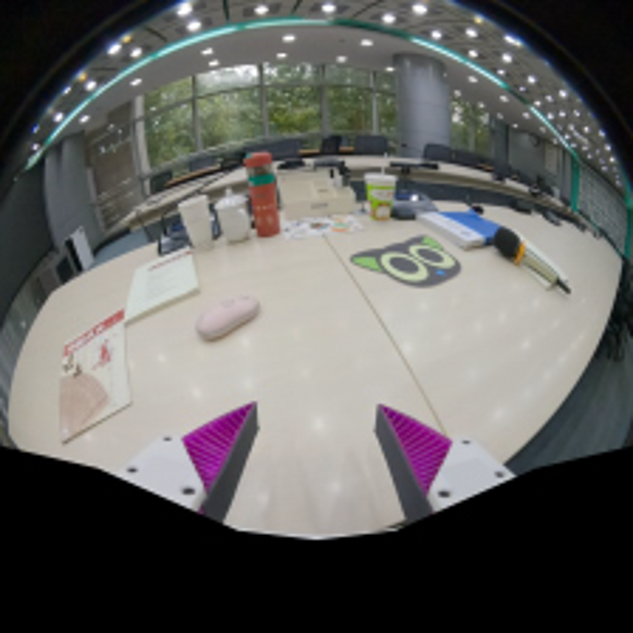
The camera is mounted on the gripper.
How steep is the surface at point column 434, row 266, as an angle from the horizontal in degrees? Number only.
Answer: 1
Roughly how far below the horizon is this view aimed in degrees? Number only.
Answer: 42
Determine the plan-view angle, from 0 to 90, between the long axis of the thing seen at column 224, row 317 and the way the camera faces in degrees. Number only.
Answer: 50
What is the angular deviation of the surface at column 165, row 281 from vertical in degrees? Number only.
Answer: 89
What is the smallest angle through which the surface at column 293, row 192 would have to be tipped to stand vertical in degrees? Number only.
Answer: 57
